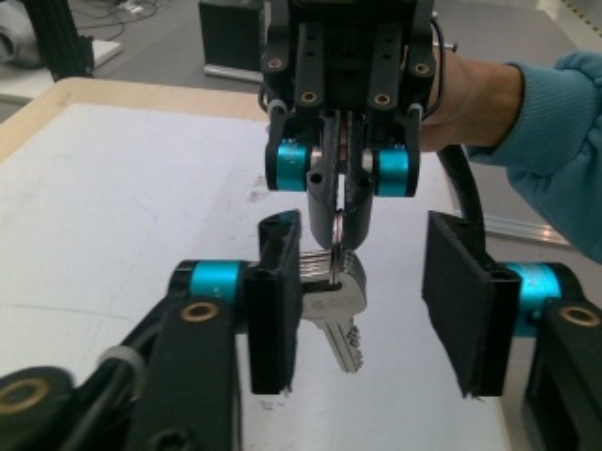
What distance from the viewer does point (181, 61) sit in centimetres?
225.7

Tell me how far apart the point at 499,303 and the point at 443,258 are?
24 millimetres

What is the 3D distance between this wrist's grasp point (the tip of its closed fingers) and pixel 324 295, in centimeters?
1.8

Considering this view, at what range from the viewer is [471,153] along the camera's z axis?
26.5 centimetres

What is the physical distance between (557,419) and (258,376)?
0.179 ft

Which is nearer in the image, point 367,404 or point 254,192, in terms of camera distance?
point 367,404

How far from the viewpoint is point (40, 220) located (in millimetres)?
407

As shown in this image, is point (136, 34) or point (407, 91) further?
point (136, 34)

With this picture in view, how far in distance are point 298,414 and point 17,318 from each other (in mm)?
230

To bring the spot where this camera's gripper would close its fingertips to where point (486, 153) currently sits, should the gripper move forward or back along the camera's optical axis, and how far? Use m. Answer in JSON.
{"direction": "forward", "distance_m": 0.145}

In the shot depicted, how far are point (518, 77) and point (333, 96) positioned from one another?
0.477 ft

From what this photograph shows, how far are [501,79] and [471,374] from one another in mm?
205

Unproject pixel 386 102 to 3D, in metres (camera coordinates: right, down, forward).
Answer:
(0.030, -0.043, 0.141)

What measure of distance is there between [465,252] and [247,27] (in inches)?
83.13

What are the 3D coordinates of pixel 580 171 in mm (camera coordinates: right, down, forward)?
(182, -35, 254)

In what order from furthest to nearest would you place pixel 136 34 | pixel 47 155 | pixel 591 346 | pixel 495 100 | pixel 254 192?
pixel 136 34, pixel 47 155, pixel 254 192, pixel 495 100, pixel 591 346

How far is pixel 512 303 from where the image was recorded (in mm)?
74

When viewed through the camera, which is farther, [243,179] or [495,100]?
[243,179]

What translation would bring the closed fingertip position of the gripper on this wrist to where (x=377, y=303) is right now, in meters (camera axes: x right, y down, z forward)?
(0.050, 0.060, 0.238)

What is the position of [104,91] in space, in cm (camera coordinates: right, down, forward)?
(-30.1, -20.7, 64.2)

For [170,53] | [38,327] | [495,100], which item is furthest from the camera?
[170,53]

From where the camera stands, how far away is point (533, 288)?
7.8cm

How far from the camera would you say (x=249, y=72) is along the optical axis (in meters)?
2.088

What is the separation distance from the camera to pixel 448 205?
1.489 ft

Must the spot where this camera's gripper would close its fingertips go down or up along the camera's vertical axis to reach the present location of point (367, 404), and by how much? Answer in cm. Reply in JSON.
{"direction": "down", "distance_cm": 12.0}

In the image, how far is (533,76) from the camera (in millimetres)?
236

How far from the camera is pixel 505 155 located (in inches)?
10.03
